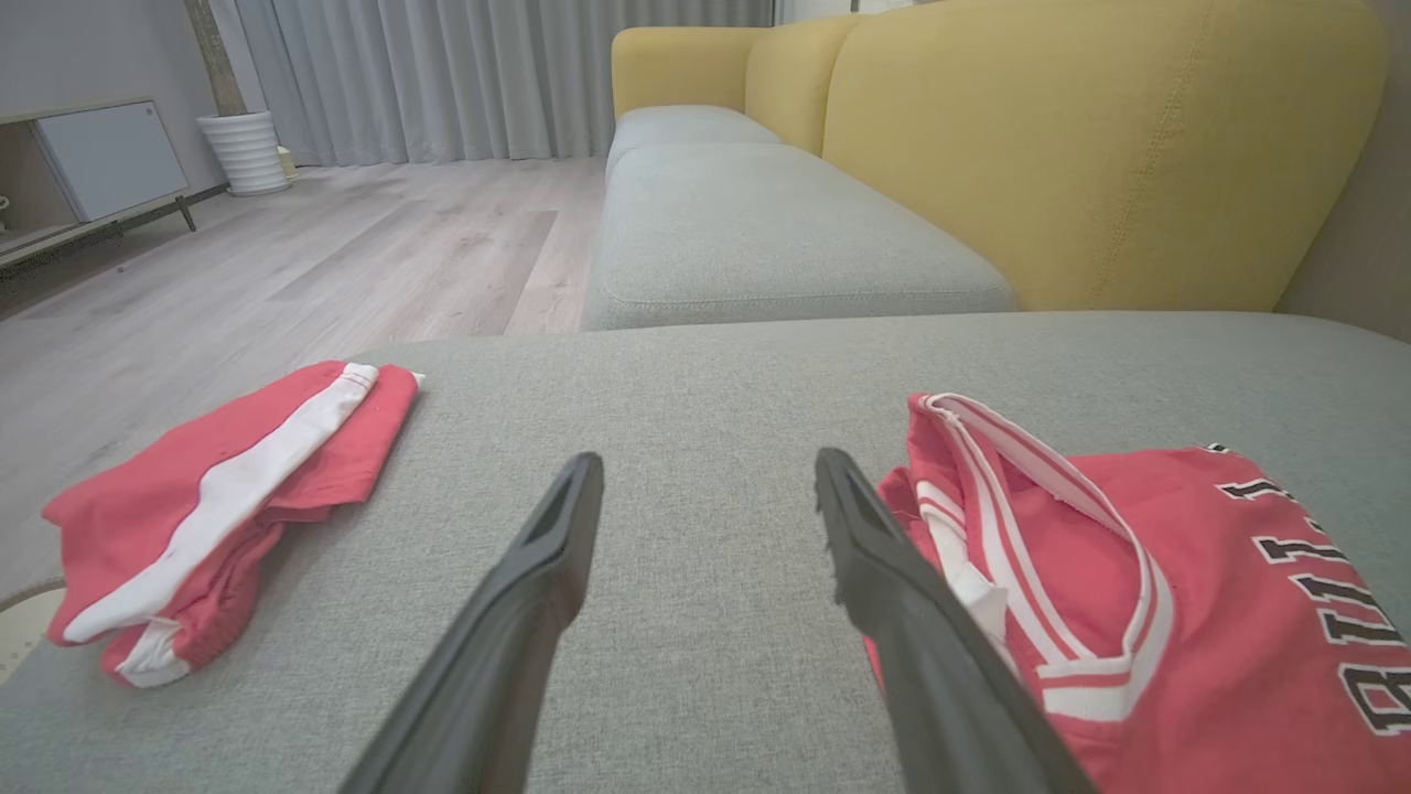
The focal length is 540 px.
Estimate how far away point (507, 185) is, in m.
2.739
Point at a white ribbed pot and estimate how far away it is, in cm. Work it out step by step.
Location: (245, 150)
Endpoints: (218, 160), (276, 143)
Apparent span = √((276 - 218)² + (160 - 143)²) = 60 px
Actual span ≈ 28.1 cm
Distance from the camera = focal length × actual span / apparent span = 540 × 28.1 / 60 = 252.9 cm
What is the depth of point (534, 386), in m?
0.391
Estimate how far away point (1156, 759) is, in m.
0.157
